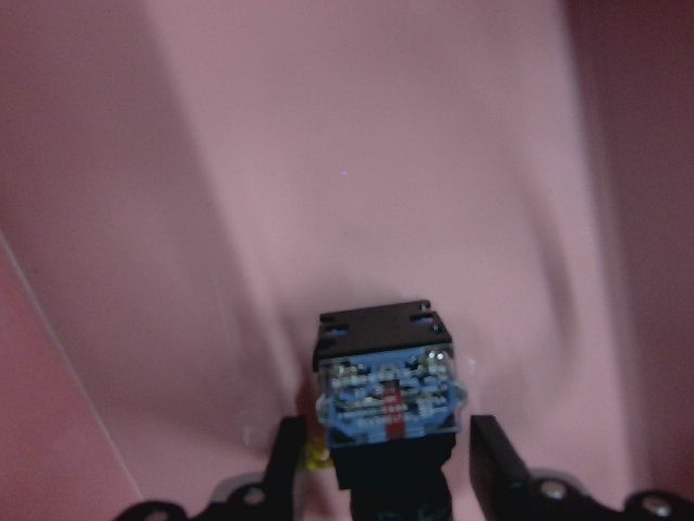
- point column 382, row 282 z distance from camera: 0.145 metres
- camera depth of point column 228, row 233: 0.138 metres
- point column 32, row 104 depth from viewpoint: 0.125 metres
- Euclidean distance point column 382, row 282 to point column 113, row 302: 0.076 metres
- point column 228, row 233 to point column 180, row 174 straight line: 0.020 metres
